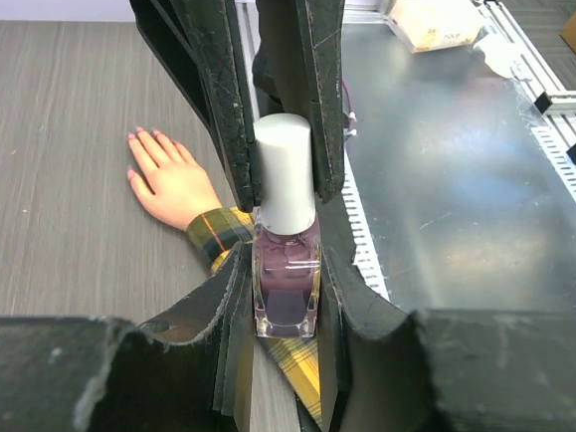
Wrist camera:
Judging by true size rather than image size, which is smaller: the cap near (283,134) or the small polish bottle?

The cap

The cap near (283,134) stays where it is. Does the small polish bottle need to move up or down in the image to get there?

Up

